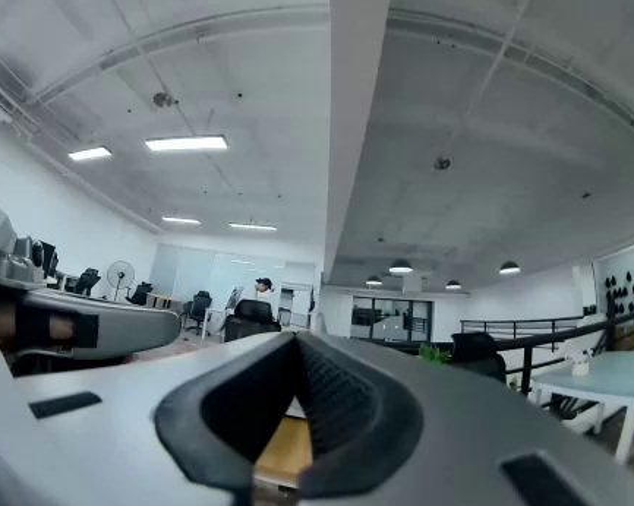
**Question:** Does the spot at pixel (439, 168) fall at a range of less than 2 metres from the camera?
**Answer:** no

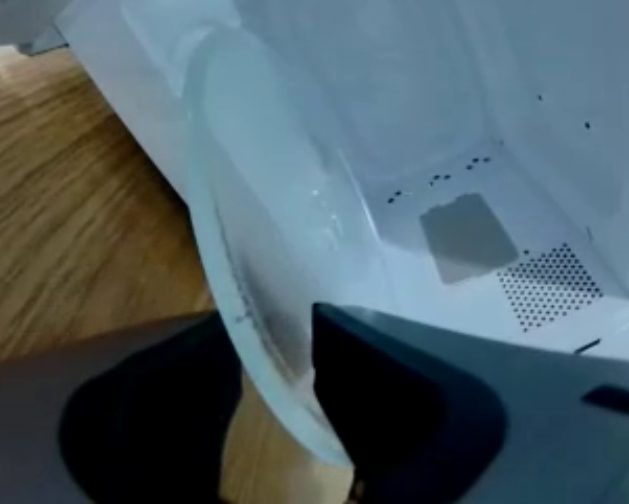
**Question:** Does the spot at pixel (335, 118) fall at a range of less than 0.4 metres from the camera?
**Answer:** yes

